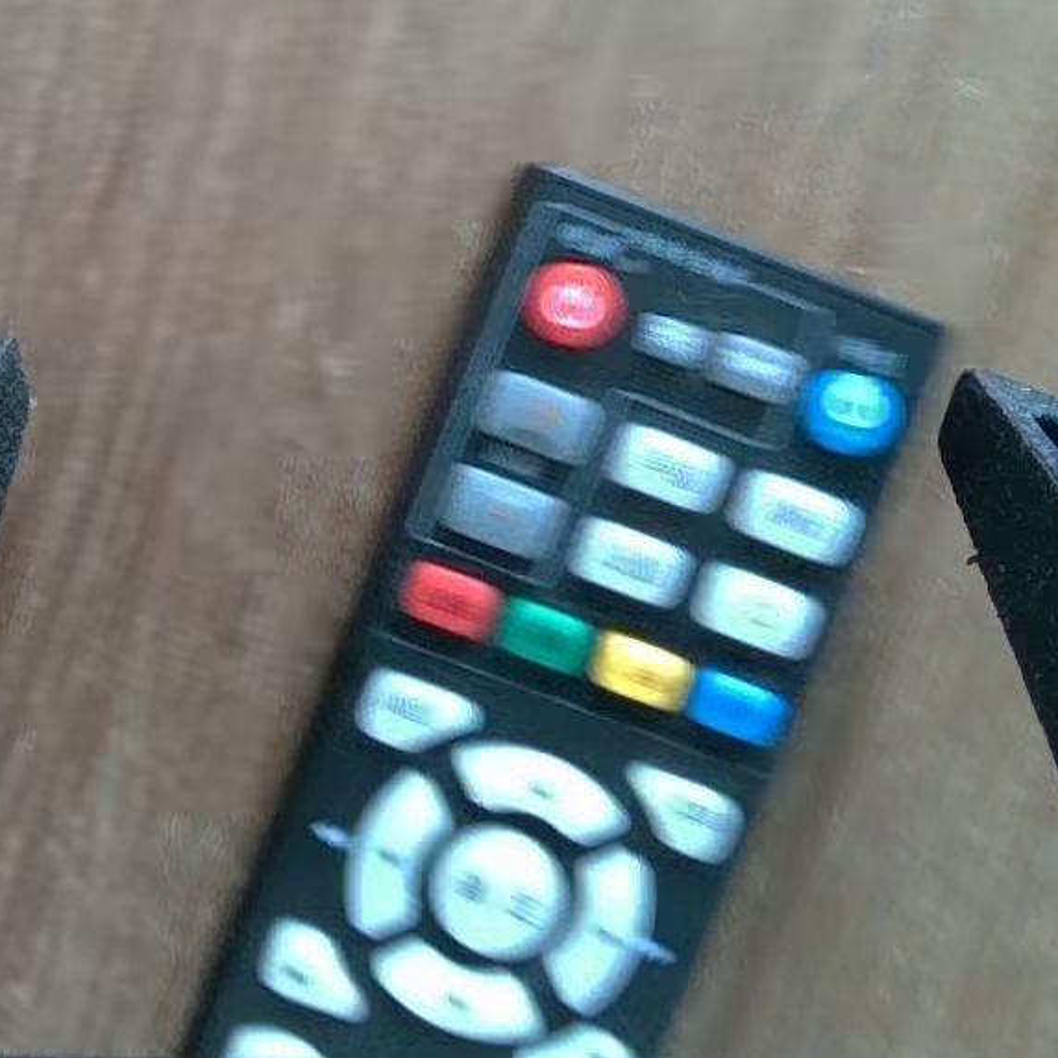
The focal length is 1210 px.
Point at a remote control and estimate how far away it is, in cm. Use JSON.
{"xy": [683, 387], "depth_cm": 13.6}
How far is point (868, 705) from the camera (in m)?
0.149
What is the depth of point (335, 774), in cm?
13.8
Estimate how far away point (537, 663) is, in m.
0.137
